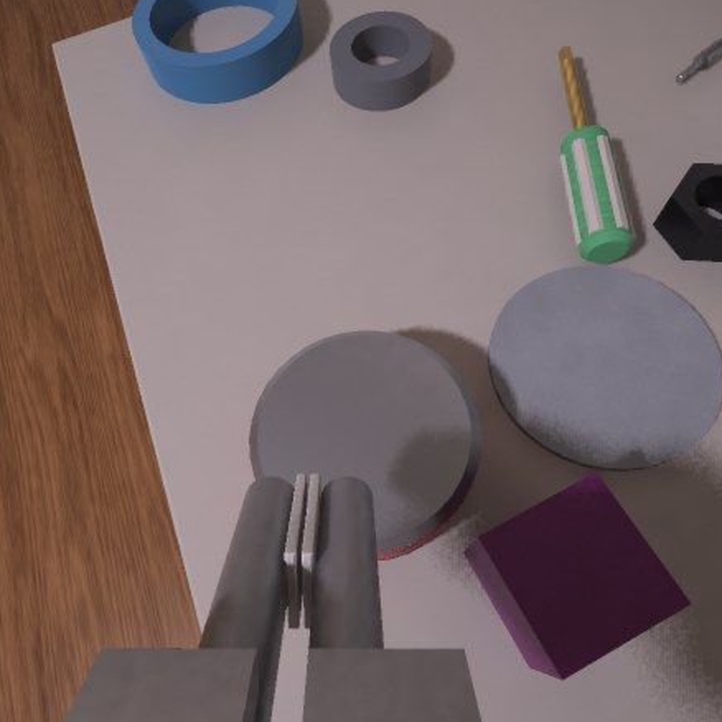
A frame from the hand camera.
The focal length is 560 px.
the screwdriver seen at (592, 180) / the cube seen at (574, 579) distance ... 6.9 inches
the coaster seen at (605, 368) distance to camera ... 9.4 inches
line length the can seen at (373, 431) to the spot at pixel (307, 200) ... 5.7 inches
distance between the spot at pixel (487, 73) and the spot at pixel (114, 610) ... 40.1 inches
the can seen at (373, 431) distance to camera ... 7.9 inches
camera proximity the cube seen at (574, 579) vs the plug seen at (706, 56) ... The cube
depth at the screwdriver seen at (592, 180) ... 10.1 inches
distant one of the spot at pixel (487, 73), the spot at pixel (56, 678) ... The spot at pixel (56, 678)
